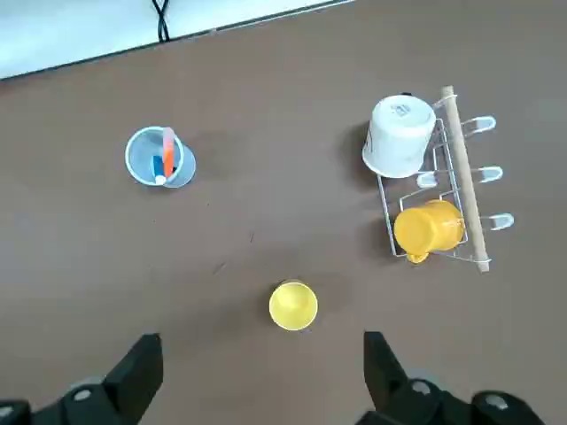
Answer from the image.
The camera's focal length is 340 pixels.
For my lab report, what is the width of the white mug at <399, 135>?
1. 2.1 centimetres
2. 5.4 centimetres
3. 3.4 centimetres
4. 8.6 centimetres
4
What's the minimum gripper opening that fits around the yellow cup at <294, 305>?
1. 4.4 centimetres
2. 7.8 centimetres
2
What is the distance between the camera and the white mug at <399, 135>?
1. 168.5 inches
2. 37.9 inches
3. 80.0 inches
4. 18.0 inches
4
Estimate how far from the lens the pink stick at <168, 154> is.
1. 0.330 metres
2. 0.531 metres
2
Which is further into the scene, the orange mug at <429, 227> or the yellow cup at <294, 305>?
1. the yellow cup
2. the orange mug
1
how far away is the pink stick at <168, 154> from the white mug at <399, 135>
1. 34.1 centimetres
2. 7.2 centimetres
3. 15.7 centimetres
1
